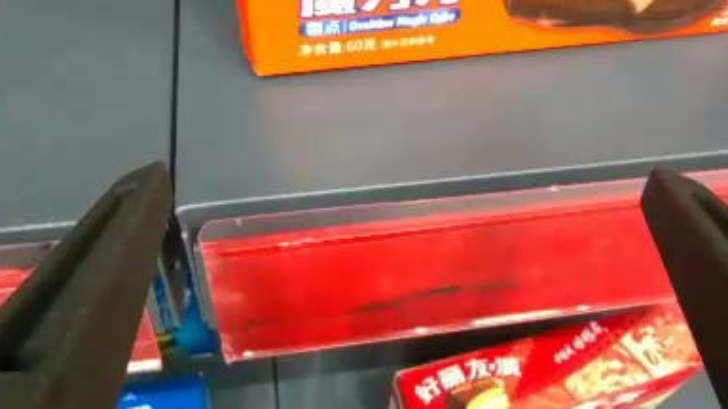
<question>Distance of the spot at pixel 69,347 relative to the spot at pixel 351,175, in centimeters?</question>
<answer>11.7cm</answer>
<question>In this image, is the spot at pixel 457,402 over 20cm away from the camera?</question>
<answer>yes</answer>
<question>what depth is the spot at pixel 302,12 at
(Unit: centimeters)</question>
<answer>18.7cm</answer>
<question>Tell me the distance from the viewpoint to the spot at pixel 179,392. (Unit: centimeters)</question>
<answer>43.9cm</answer>
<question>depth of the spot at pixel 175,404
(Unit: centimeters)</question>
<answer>43.5cm</answer>
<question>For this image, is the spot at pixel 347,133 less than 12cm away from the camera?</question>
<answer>no</answer>
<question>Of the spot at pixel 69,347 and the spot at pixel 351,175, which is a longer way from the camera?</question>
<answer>the spot at pixel 351,175</answer>
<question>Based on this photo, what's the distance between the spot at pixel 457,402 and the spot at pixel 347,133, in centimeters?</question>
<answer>32.9cm</answer>
